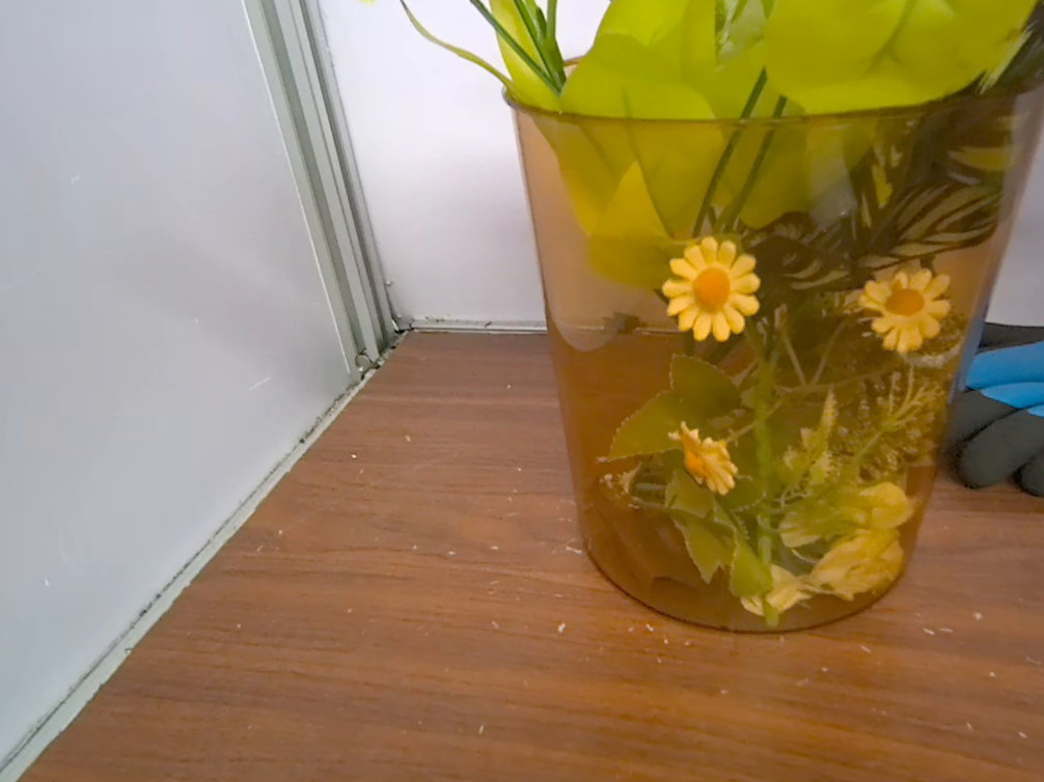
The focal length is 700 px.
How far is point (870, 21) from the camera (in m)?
0.114
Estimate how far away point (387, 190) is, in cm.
48.0
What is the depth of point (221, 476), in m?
0.394
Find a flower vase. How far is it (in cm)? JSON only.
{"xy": [766, 258], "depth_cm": 18.6}
